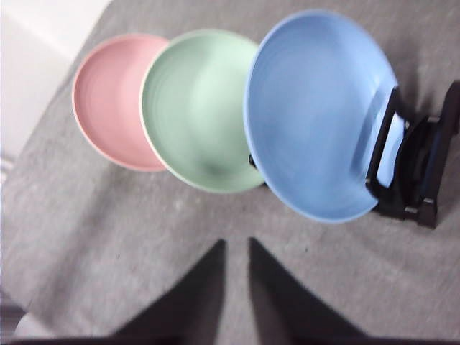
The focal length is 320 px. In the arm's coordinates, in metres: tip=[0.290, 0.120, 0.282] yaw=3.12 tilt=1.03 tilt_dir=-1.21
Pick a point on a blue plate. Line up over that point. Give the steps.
Blue plate: at (316, 115)
Going straight down, the gripper lands at: (374, 323)
Error right in the picture ~ 0.000 m
Error up in the picture ~ 0.184 m
Picture right, in the arm's axes = (cos(yaw), sin(yaw)) = (cos(3.12), sin(3.12)) = (-1.000, 0.022)
Picture up, in the arm's axes = (-sin(yaw), cos(yaw)) = (-0.022, -1.000)
Move = error right * picture right + error up * picture up = 0.000 * (-1.000, 0.022) + 0.184 * (-0.022, -1.000) = (-0.004, -0.184) m
Target = tip + move = (0.290, 0.120) + (-0.004, -0.184) = (0.286, -0.064) m
Length of the move = sqrt((-0.004)**2 + (-0.184)**2) = 0.184 m
Already lined up (within 0.02 m)? 0.184 >= 0.02, so no
